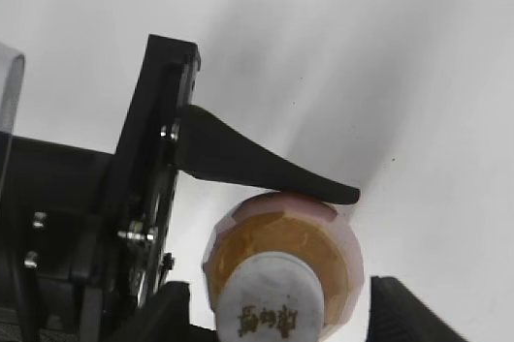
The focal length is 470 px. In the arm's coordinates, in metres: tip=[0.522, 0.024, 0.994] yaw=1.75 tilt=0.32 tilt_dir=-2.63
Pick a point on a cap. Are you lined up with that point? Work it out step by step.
Cap: pixel (268, 312)
Where the gripper would land: (281, 307)
Gap right in the picture ~ -0.004 m
Gap up in the picture ~ -0.001 m
Picture right, in the arm's axes = (cos(yaw), sin(yaw)) = (cos(1.75), sin(1.75)) = (-0.178, 0.984)
Picture up, in the arm's axes = (-sin(yaw), cos(yaw)) = (-0.984, -0.178)
Move = gap right * picture right + gap up * picture up = -0.004 * (-0.178, 0.984) + (-0.001) * (-0.984, -0.178) = (0.002, -0.004) m
Goal = tip + move = (0.522, 0.024) + (0.002, -0.004) = (0.524, 0.020) m
Length of the move = sqrt(0.002**2 + (-0.004)**2) = 0.004 m
Lined up (within 0.02 m)? 0.004 < 0.02, so yes
